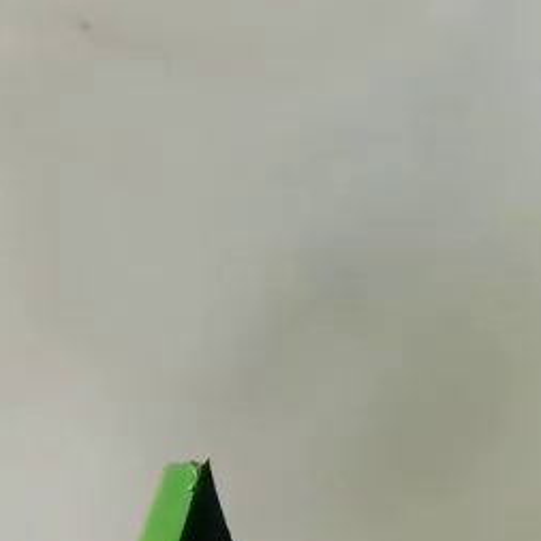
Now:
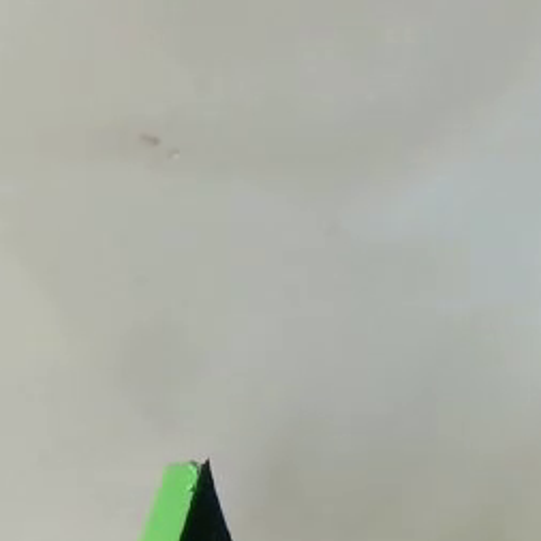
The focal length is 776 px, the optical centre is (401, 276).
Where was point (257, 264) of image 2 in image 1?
[154, 155]
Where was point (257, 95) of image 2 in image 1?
[177, 15]
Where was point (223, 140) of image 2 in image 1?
[144, 47]
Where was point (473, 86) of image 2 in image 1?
[354, 44]
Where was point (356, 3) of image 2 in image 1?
out of view
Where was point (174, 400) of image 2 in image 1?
[75, 249]
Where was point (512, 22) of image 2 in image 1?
out of view
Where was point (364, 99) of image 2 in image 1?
[262, 36]
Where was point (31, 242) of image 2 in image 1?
out of view
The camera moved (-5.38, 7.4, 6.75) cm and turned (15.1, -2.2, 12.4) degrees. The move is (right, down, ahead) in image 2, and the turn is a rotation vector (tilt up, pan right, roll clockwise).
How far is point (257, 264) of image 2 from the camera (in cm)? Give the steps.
Match in image 1: (154, 155)
Lens distortion: too large to triangulate
Depth by eye: about 33.1 cm
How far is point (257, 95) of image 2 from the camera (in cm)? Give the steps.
Match in image 1: (177, 15)
Lens distortion: too large to triangulate
Depth by eye: about 33.4 cm
